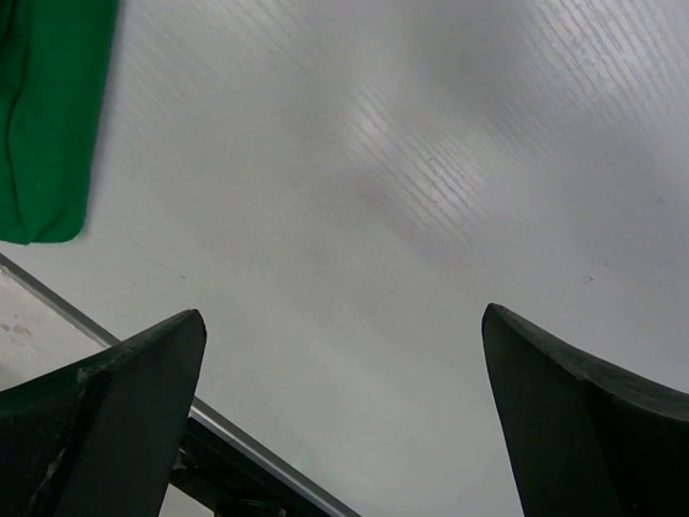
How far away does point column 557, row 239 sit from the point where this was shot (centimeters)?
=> 20.8
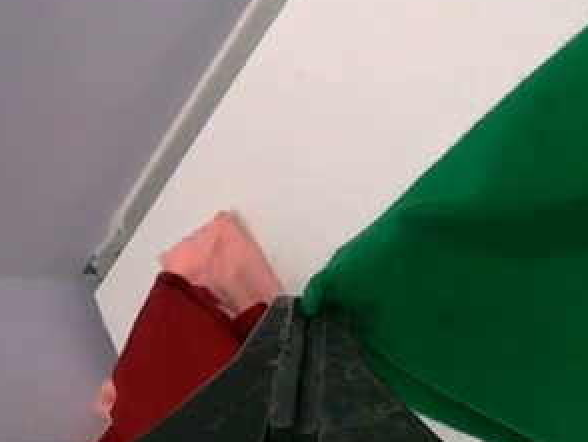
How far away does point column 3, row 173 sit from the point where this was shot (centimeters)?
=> 62.2
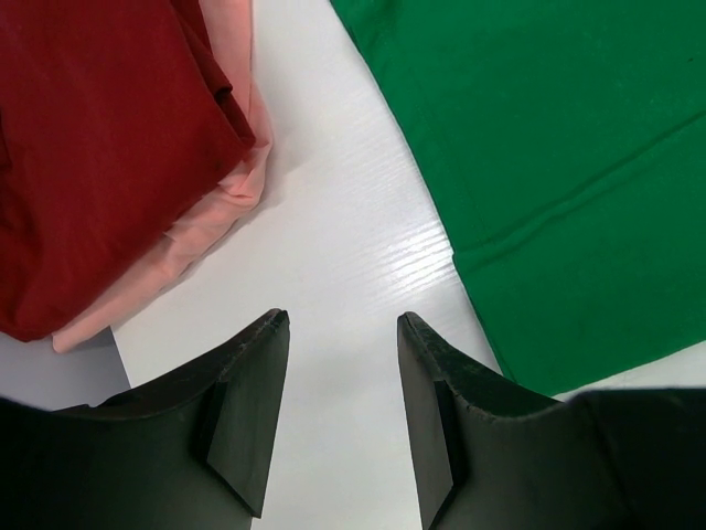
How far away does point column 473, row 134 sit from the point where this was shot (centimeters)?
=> 22.3
